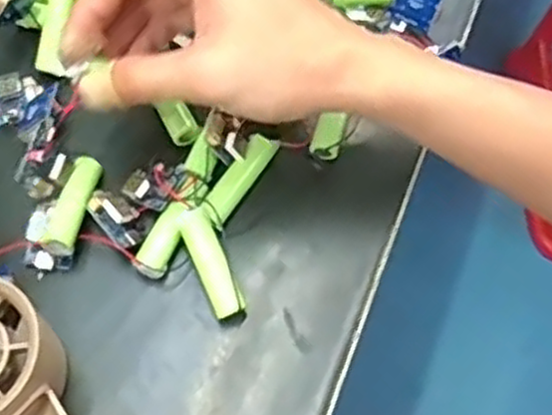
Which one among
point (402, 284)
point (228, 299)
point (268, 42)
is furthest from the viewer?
point (402, 284)

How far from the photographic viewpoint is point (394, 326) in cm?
116.1

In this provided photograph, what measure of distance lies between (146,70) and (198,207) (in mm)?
73

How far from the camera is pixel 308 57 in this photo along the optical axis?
0.973 feet

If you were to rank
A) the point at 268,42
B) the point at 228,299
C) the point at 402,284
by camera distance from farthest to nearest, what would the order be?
the point at 402,284 → the point at 228,299 → the point at 268,42

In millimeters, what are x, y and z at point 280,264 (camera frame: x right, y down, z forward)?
(2, 26, 361)

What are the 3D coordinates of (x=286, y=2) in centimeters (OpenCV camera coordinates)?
(0.4, -8.0, 29.1)

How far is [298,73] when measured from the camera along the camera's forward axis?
299 millimetres

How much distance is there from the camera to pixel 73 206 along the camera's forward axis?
35.1 centimetres

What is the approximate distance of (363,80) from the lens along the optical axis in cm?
30.6

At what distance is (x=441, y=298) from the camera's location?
3.789 ft

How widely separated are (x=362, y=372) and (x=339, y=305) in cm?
83.8

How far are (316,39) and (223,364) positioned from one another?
148 mm

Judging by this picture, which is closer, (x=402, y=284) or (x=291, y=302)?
(x=291, y=302)

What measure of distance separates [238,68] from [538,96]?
0.13 metres

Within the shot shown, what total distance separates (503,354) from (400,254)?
21.6 cm

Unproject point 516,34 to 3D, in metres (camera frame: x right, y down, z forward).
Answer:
(0.312, -0.225, 0.983)

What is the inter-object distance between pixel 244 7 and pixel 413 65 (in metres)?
0.08

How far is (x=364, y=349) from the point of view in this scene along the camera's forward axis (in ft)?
3.79

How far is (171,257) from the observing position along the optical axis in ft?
1.15

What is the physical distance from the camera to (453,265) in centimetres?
113.8

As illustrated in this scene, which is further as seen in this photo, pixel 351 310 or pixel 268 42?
pixel 351 310
